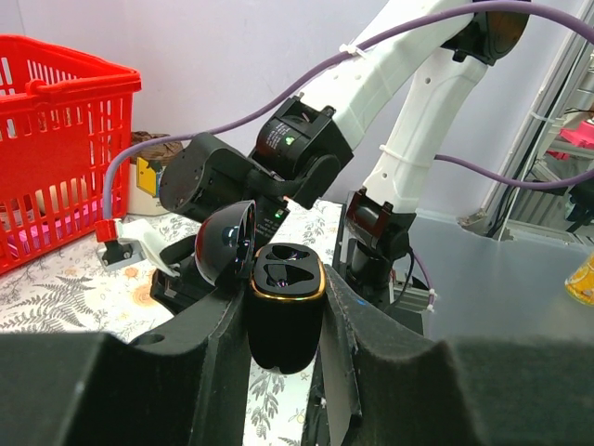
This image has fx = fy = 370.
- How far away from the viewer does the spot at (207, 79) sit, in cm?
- 74.4 centimetres.
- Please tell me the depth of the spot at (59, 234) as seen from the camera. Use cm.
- 52.7 centimetres.
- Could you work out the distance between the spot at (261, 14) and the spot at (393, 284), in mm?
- 535 millimetres.
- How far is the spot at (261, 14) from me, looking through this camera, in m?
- 0.665 metres.
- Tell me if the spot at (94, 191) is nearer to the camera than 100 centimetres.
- Yes.
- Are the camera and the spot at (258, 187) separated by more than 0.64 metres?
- No.
